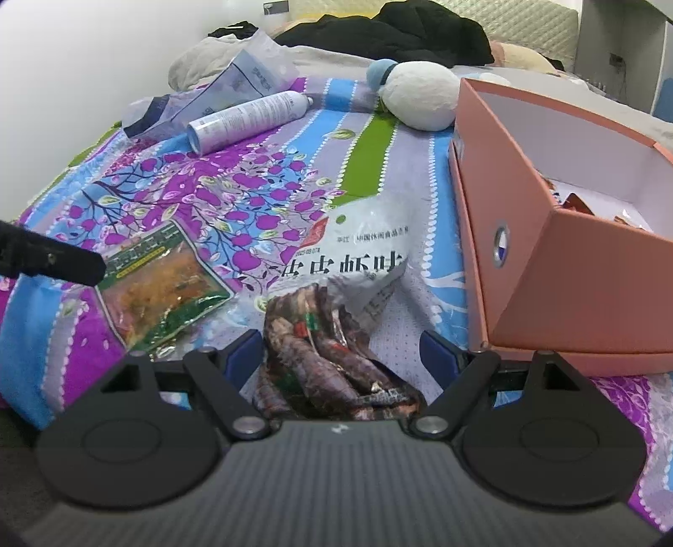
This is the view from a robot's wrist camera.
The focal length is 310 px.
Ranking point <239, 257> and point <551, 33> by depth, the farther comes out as point <551, 33>.
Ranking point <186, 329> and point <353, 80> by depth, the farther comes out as point <353, 80>.
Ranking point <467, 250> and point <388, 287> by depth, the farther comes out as point <467, 250>.
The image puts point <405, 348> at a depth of 186 millimeters.
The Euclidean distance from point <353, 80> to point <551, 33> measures 1714 millimeters.
